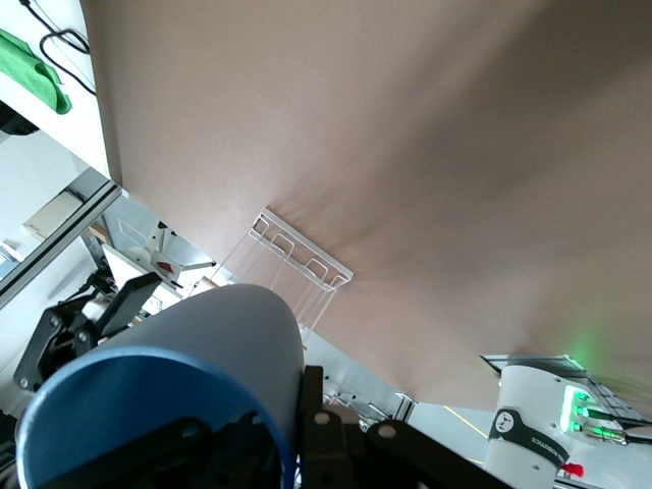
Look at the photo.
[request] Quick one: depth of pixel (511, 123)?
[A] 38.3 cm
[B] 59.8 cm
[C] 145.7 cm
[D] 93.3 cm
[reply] [A]
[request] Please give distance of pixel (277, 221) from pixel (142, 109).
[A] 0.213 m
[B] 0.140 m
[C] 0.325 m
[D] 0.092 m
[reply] [C]
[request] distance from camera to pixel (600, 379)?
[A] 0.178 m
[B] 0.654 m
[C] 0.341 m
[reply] [B]
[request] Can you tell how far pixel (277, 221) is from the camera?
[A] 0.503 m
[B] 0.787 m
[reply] [B]
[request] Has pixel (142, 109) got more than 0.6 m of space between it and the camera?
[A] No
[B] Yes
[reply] [B]
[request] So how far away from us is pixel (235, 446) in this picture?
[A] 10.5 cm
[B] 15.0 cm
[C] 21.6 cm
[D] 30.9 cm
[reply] [A]
